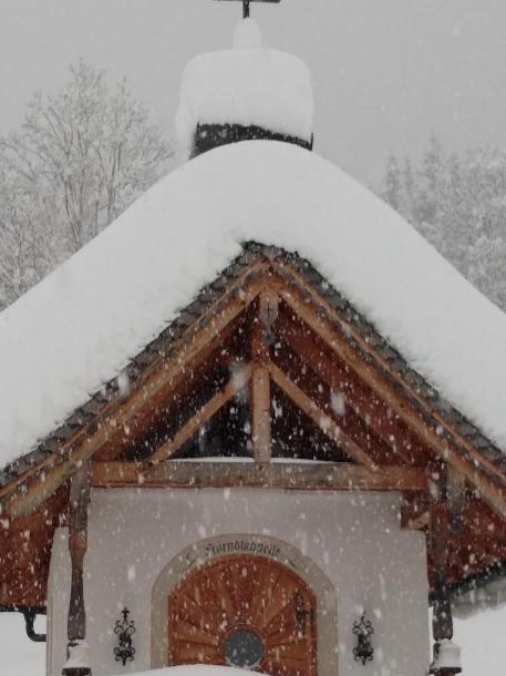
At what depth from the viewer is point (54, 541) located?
8.79 metres

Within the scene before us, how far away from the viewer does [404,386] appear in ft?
23.7

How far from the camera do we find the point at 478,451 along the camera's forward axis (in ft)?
24.1

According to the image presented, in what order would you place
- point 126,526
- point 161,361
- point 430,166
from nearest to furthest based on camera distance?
point 161,361, point 126,526, point 430,166

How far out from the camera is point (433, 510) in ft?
25.9

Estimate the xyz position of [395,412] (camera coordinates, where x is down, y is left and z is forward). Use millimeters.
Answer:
(545, -1041, 7690)

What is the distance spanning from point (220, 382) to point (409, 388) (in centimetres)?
252

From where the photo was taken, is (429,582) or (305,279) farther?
(429,582)

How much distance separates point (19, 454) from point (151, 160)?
16148mm

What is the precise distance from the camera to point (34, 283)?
20.7 metres

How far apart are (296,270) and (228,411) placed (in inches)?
111

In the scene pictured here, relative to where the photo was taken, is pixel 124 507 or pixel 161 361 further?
pixel 124 507

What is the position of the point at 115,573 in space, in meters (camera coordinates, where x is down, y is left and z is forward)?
(1.84, 1.07, 8.18)

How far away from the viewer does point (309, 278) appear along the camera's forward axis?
721cm

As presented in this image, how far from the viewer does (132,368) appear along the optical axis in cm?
691

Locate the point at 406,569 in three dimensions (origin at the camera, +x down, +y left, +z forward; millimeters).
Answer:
(1896, -1265, 8599)

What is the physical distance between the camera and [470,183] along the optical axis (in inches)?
1224

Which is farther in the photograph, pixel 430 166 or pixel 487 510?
pixel 430 166

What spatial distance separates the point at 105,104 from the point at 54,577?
15231mm

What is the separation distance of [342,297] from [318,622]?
110 inches

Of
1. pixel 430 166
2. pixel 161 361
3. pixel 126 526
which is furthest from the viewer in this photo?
pixel 430 166

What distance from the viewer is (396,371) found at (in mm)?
7212

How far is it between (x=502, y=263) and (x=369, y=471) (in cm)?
2146
